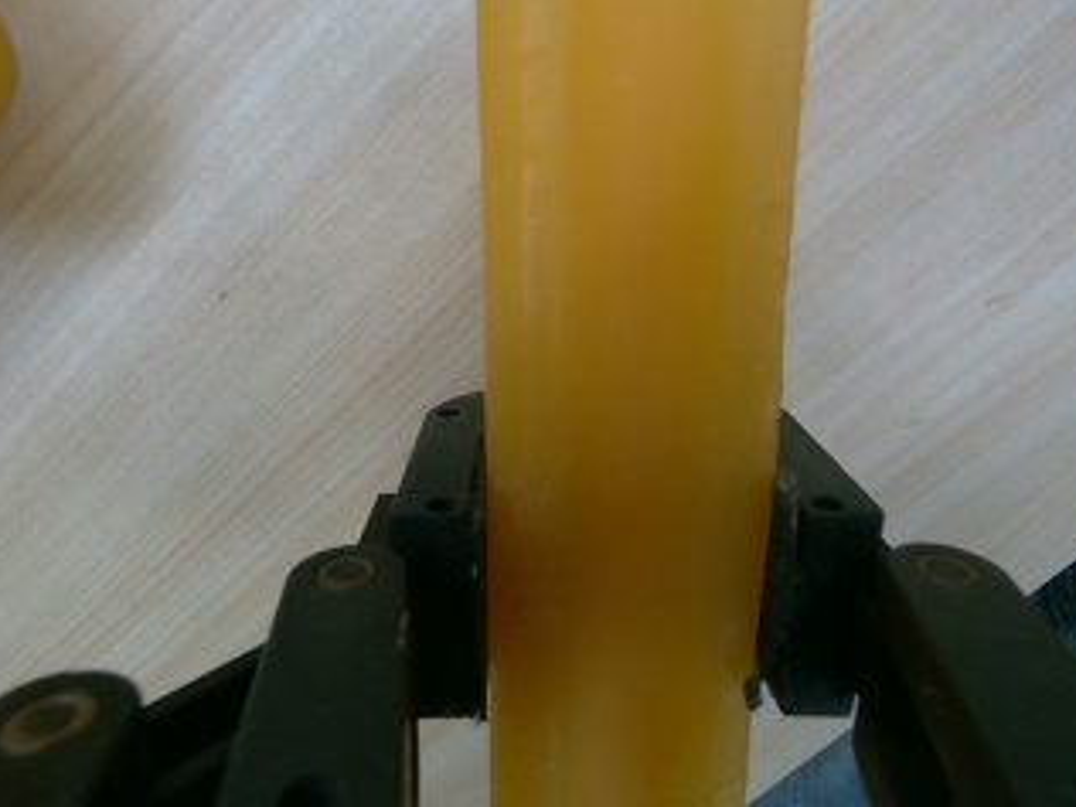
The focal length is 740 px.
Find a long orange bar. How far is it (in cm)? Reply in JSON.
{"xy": [638, 80], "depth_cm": 6.7}
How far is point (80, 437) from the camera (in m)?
0.159
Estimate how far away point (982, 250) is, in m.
0.161
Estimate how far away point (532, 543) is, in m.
0.079
